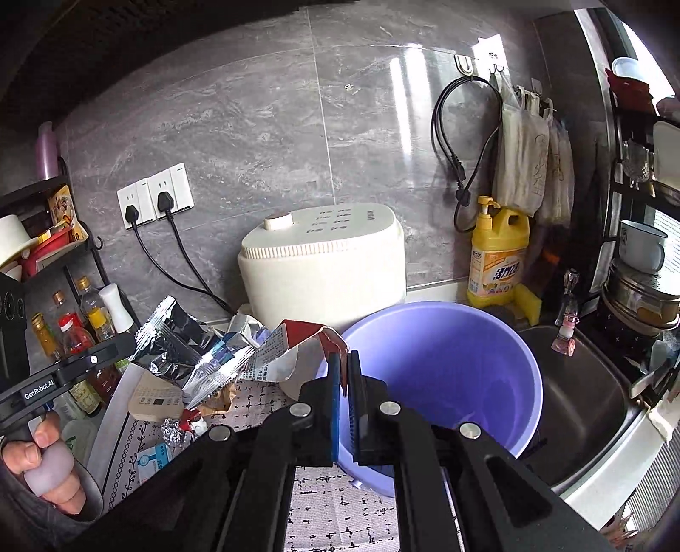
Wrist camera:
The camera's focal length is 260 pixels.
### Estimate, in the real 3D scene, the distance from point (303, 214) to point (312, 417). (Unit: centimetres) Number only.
34.1

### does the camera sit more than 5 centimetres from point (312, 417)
yes

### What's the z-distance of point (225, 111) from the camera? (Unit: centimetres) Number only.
34.3

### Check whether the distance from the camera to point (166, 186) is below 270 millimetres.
no

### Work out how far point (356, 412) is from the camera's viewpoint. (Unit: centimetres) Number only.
7.8

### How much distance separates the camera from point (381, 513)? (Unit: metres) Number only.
0.216

